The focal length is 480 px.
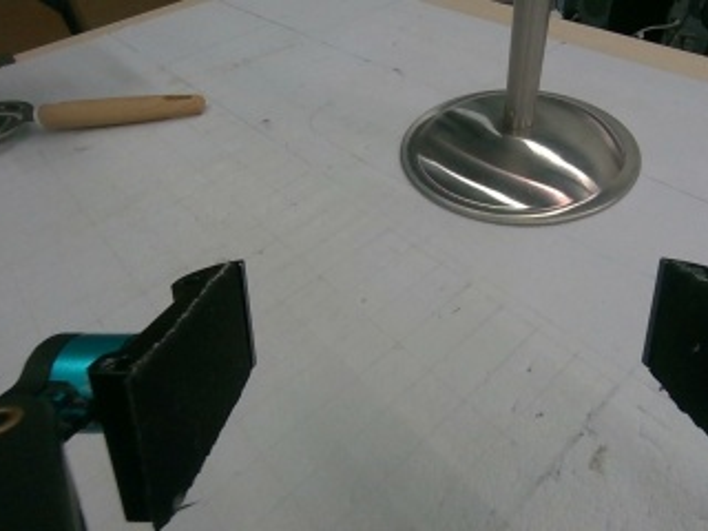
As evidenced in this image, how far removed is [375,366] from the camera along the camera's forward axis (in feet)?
0.670

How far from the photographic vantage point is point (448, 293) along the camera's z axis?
226 millimetres

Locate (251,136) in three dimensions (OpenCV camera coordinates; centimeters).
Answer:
(-7.2, -9.2, 35.0)

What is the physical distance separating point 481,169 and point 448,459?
6.70 inches

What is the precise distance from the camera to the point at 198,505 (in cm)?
17.7

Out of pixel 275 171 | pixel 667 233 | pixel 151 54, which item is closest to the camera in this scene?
pixel 667 233

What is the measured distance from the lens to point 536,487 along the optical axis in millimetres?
160

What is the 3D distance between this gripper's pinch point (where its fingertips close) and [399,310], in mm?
112

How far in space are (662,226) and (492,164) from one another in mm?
98

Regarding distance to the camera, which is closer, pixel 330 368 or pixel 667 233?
pixel 330 368

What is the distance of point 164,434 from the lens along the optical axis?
0.222ft

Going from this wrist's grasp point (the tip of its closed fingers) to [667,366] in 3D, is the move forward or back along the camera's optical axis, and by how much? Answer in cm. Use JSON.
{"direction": "back", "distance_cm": 2.4}

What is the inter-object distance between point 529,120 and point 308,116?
0.160 meters

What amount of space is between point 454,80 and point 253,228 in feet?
0.669

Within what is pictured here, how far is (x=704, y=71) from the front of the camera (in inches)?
13.56

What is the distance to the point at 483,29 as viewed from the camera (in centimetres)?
43.0

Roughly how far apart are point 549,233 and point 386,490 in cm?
15.1

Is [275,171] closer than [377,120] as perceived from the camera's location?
Yes

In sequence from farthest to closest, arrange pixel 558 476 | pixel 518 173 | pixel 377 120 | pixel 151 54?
pixel 151 54 → pixel 377 120 → pixel 518 173 → pixel 558 476

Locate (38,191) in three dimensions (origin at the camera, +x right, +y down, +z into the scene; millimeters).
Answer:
(-208, -49, 337)

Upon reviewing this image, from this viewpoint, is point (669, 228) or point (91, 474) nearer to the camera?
point (91, 474)

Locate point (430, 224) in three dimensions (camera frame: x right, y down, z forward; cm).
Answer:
(4.2, -2.2, 26.0)

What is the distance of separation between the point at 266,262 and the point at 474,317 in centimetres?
11.2

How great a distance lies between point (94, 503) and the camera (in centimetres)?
18.4

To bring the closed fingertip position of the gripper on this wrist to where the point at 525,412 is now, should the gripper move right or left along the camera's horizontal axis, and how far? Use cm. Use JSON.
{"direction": "right", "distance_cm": 4.7}

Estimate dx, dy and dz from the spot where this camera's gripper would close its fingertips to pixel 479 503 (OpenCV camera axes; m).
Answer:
(0.024, 0.075, 0.049)

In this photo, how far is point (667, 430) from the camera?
0.543 feet
